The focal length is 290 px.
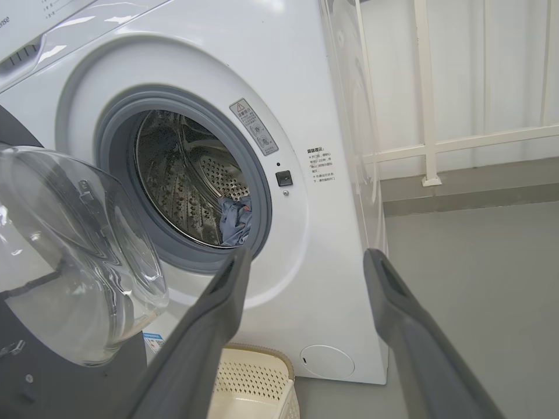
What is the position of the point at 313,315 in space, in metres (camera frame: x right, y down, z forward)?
(0.058, 0.179, 0.475)

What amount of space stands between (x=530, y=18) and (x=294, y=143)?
3.283 feet

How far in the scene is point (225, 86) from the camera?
0.36 meters

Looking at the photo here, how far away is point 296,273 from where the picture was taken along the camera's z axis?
1.466 ft

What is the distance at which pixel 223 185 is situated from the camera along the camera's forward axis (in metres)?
0.80

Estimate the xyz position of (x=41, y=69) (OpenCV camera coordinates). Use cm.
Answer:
(-34.6, -20.4, 42.0)

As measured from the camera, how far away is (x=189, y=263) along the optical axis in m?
0.55

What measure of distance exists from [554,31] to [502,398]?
3.400ft

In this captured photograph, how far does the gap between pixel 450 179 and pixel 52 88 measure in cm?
120.9

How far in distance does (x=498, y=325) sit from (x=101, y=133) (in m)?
0.83

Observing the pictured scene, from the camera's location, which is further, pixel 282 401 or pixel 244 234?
pixel 244 234

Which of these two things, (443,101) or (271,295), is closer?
(271,295)

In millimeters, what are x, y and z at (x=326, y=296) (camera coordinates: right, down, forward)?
(76, 138, 447)

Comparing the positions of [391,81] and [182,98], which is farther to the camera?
[391,81]

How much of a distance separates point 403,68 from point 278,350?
951mm

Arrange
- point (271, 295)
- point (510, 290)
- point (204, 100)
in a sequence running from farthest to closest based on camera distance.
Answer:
1. point (510, 290)
2. point (271, 295)
3. point (204, 100)

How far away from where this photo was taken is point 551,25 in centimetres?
76.9

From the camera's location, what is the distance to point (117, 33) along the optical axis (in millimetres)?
359

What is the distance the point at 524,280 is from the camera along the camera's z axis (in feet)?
2.11

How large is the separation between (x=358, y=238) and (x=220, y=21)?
0.31 m

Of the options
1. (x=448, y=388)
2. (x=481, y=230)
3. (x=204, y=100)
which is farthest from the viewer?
(x=481, y=230)

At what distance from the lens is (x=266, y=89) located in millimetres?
335

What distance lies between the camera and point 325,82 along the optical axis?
0.31 m
